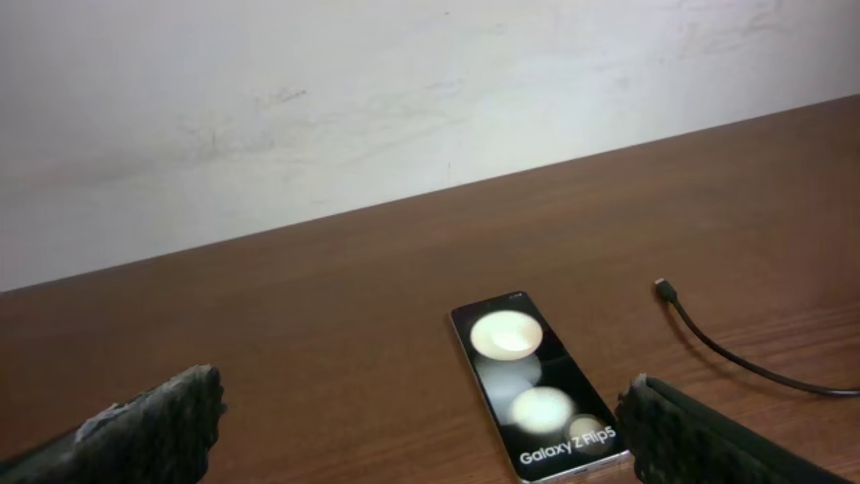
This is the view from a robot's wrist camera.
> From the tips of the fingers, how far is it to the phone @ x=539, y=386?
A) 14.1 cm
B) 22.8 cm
B
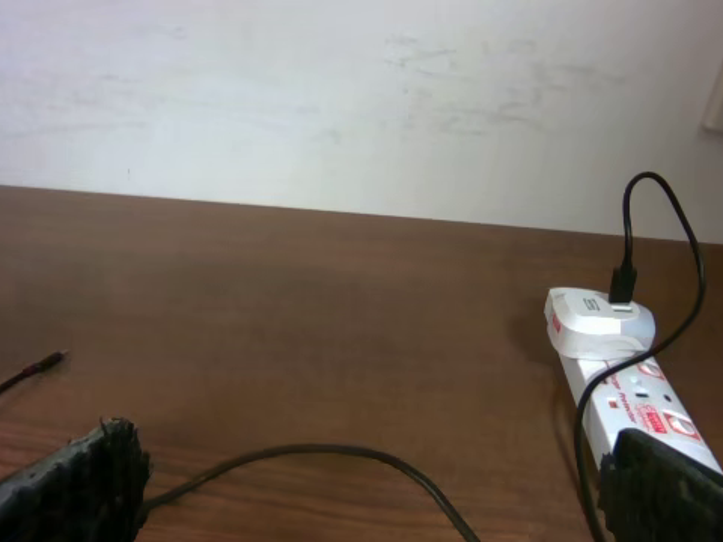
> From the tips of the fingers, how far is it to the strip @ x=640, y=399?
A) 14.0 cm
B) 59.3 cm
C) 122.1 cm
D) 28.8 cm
D
